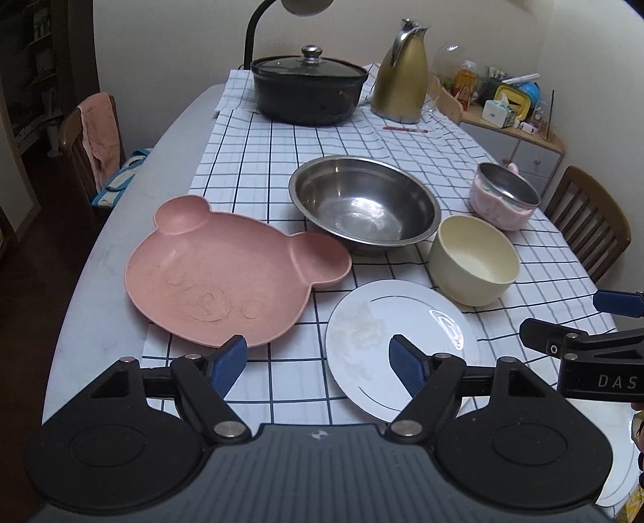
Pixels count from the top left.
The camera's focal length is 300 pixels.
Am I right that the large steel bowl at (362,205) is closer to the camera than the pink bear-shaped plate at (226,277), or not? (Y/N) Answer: N
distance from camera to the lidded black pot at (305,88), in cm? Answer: Close to 52.3 cm.
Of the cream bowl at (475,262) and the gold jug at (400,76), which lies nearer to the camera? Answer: The cream bowl is the nearer one.
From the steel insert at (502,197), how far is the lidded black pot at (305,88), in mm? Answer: Estimated: 417 mm.
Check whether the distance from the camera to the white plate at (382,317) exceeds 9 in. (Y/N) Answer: Y
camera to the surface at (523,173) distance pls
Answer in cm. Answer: Maybe 95.5 cm.
